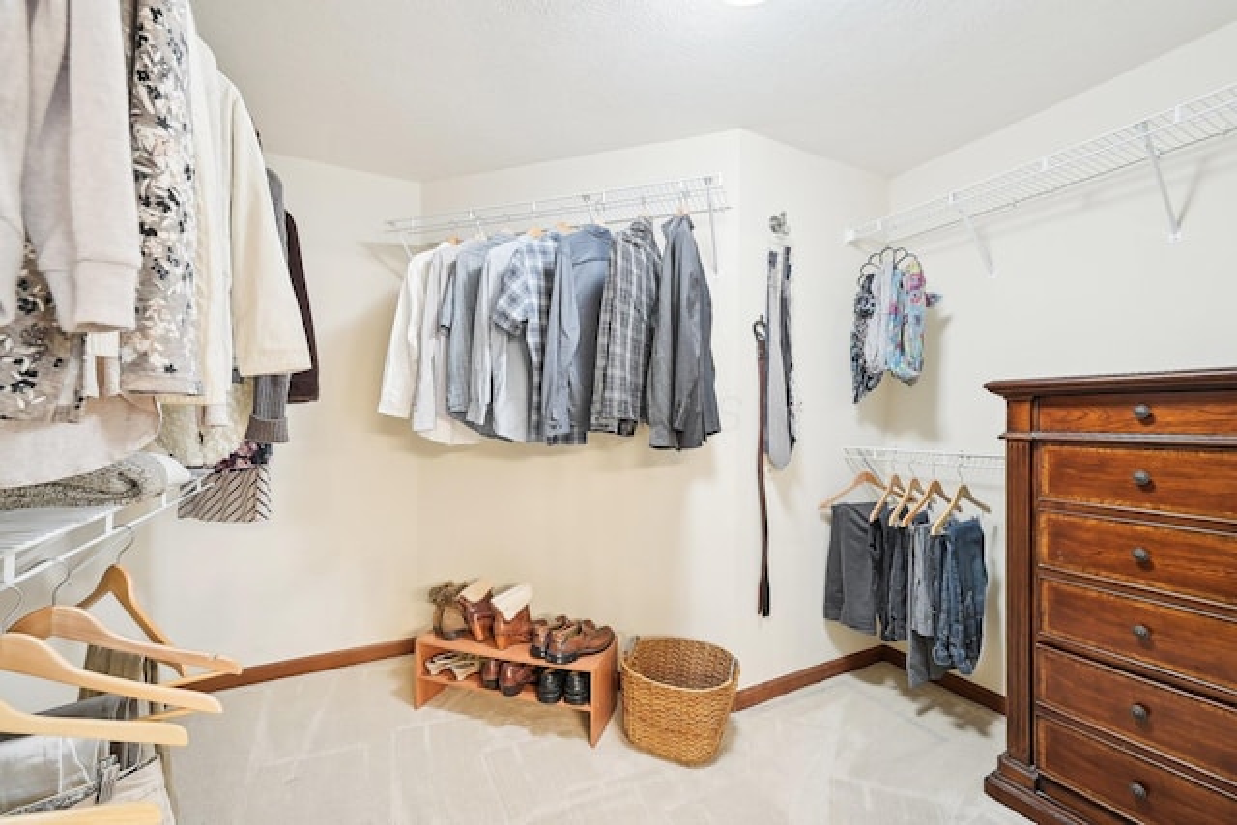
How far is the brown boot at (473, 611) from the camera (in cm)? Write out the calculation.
Endpoints: (476, 579), (477, 641)
Real size ≈ 23.3 cm
Size in pixels = √((477 - 476)² + (641 - 579)²) = 62 px
Focal length ≈ 530 px
Depth = focal length × real size / size in pixels = 530 × 23.3 / 62 = 199.2 cm
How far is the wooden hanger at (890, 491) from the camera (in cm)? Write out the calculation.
Endpoints: (898, 475), (871, 522)
Real size ≈ 20.9 cm
Size in pixels = √((898 - 871)² + (522 - 475)²) = 54 px
Depth = focal length × real size / size in pixels = 530 × 20.9 / 54 = 205.1 cm
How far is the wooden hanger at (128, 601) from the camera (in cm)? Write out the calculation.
Endpoints: (80, 601), (187, 675)
Real size ≈ 27.7 cm
Size in pixels = √((187 - 80)² + (675 - 601)²) = 130 px
Depth = focal length × real size / size in pixels = 530 × 27.7 / 130 = 112.9 cm
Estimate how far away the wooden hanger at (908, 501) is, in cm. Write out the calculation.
Endpoints: (917, 478), (891, 525)
Real size ≈ 20.1 cm
Size in pixels = √((917 - 891)² + (525 - 478)²) = 54 px
Depth = focal length × real size / size in pixels = 530 × 20.1 / 54 = 197.3 cm
